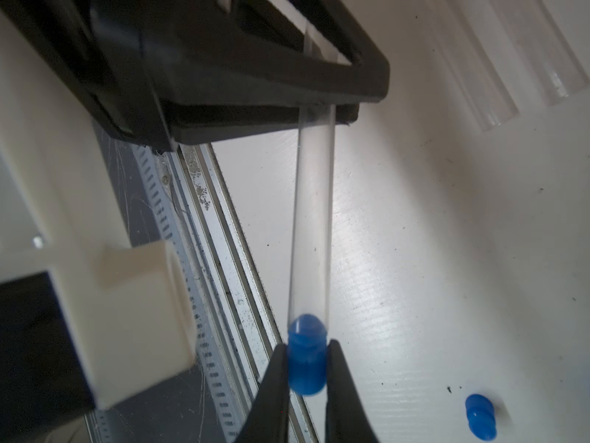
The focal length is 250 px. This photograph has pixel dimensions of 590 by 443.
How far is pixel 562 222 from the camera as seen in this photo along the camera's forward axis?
0.435 feet

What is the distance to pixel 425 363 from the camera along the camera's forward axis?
0.177 meters

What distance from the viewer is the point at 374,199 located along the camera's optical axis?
18.3cm

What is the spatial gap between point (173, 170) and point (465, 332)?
1.047 ft

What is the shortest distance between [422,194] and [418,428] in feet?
0.530

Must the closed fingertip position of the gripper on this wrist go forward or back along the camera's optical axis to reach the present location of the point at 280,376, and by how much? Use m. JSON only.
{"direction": "back", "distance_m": 0.019}

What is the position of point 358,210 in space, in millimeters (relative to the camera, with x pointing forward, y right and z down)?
(190, 49, -8)

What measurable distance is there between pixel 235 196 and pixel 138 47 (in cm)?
19.5

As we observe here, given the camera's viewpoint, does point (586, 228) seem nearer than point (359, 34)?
No

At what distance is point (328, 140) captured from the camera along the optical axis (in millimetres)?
96

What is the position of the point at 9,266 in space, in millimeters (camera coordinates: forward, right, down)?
(47, -53, 8)

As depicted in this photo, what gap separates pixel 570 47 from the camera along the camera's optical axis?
123 mm

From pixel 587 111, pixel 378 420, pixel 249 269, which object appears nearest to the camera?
pixel 587 111

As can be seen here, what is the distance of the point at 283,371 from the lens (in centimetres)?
8.0

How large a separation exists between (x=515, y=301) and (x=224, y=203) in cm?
24.5

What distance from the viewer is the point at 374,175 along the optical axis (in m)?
0.181

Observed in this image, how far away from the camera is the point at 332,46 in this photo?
98 millimetres

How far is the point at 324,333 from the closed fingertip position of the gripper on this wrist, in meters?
0.015

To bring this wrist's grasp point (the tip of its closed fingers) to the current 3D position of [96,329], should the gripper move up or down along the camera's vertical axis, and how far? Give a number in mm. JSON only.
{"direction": "up", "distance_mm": 28}

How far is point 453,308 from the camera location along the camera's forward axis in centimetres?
16.4

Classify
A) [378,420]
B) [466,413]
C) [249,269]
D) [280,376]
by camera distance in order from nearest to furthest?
[280,376] → [466,413] → [378,420] → [249,269]

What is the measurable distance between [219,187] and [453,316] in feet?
0.759

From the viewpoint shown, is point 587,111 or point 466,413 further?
point 466,413

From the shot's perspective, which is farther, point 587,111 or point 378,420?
point 378,420

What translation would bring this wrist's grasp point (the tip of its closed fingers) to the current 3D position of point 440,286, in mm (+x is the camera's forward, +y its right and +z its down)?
(71, 96, -8)

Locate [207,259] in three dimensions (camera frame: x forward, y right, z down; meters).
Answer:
(0.285, -0.099, 0.040)
